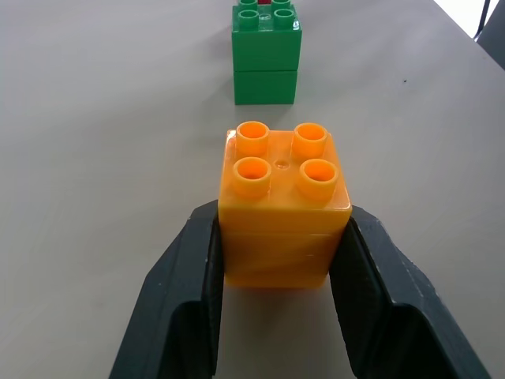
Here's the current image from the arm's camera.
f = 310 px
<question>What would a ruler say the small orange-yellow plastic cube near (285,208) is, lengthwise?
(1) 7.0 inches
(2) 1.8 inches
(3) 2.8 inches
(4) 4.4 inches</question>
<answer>2</answer>
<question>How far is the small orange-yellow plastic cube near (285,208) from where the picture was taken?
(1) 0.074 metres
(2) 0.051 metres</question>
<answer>1</answer>
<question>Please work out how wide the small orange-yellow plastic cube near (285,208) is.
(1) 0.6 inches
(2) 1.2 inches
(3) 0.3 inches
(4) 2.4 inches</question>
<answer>2</answer>
